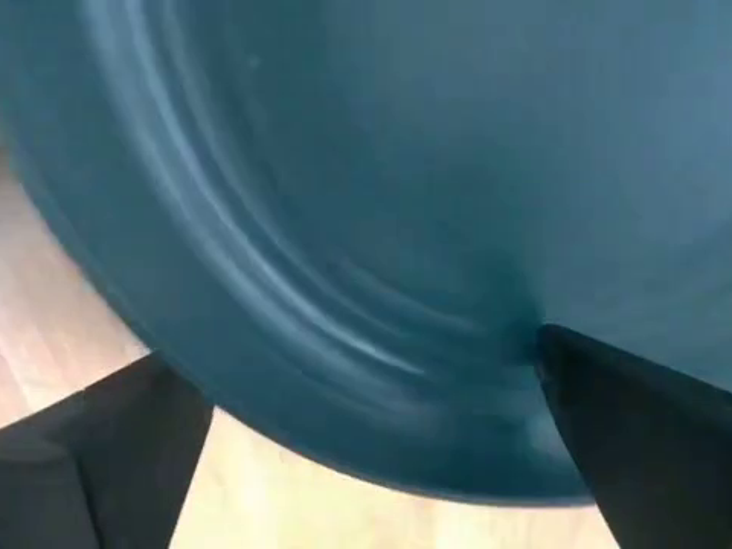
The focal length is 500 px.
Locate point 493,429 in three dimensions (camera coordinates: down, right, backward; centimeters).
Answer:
(3.4, 2.8, -11.1)

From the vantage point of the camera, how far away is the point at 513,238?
0.354ft

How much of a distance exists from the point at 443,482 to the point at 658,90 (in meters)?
0.091

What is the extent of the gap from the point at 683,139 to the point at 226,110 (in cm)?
9.3

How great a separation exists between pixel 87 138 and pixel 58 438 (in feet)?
0.145

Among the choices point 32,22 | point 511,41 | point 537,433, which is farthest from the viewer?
point 537,433

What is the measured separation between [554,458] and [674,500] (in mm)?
42

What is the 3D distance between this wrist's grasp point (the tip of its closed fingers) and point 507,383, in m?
0.031

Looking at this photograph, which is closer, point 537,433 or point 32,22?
point 32,22

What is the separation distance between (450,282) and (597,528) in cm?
12.3

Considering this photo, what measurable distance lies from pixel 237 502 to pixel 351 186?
0.098 meters

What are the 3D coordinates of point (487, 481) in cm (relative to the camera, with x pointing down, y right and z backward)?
(4.5, 2.6, -10.8)

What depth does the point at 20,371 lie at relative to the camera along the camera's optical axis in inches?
3.98

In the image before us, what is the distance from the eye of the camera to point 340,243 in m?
0.099

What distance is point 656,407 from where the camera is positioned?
75 millimetres

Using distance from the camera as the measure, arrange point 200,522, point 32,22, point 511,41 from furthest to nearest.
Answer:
point 200,522 → point 511,41 → point 32,22

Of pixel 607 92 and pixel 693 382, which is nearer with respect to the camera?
pixel 693 382

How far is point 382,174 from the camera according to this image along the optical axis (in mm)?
97

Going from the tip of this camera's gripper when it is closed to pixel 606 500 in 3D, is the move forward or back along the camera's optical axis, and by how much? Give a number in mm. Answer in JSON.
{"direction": "back", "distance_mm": 23}

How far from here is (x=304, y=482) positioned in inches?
5.44

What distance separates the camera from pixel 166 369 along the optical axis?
80mm

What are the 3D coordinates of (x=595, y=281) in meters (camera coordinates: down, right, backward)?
(0.002, 0.052, -0.116)

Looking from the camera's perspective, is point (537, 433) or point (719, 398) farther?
point (537, 433)

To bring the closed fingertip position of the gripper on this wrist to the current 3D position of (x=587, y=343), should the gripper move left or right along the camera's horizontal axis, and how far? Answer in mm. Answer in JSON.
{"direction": "right", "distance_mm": 41}

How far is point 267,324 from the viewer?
0.094m

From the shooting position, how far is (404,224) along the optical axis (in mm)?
102

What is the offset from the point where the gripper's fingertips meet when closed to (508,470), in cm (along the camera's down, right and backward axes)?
(2.5, 3.0, 0.0)
